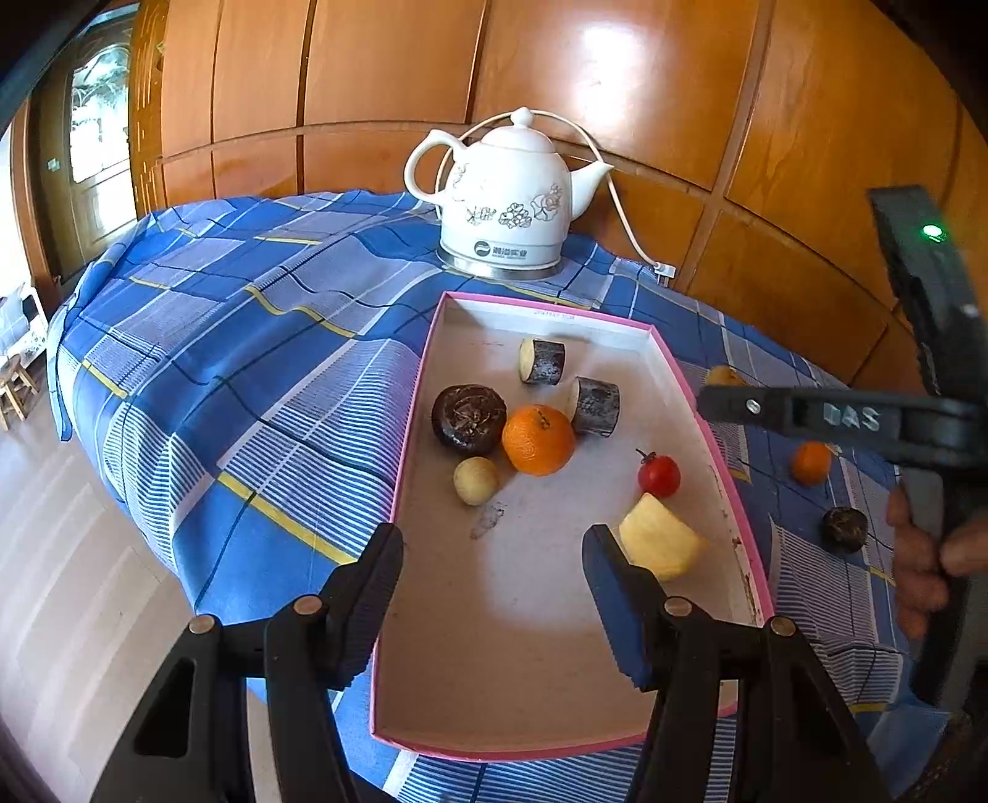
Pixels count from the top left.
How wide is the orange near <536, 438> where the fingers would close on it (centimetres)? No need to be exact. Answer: That'd be about 4 cm.
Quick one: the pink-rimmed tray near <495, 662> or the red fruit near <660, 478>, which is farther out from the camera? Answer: Farther: the red fruit
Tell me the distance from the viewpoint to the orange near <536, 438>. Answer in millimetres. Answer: Depth: 193 mm.
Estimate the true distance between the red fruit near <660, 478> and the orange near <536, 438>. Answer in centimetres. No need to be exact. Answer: Close to 8 cm.
